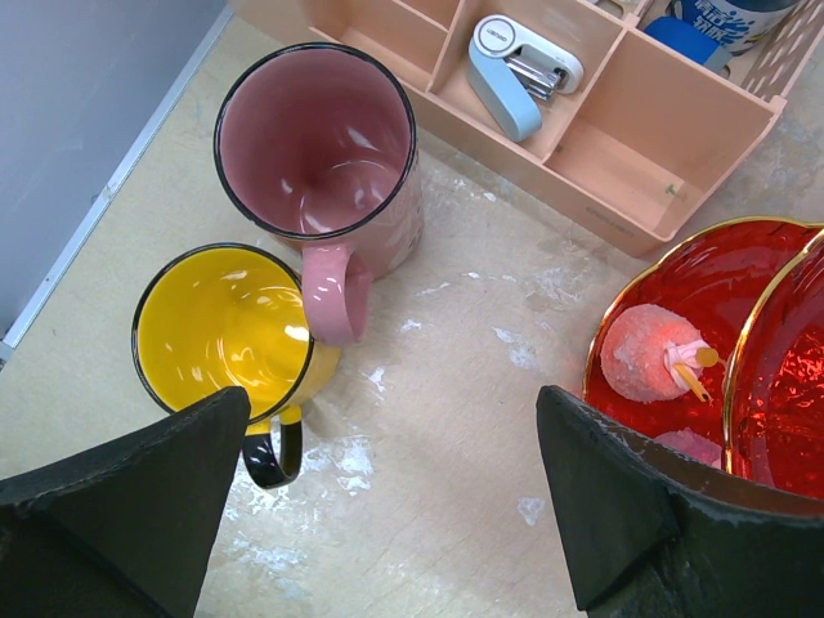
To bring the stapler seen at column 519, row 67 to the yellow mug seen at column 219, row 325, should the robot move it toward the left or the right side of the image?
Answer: left
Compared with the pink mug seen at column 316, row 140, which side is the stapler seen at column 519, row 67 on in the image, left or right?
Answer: right
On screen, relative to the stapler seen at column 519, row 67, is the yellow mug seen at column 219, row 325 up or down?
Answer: down
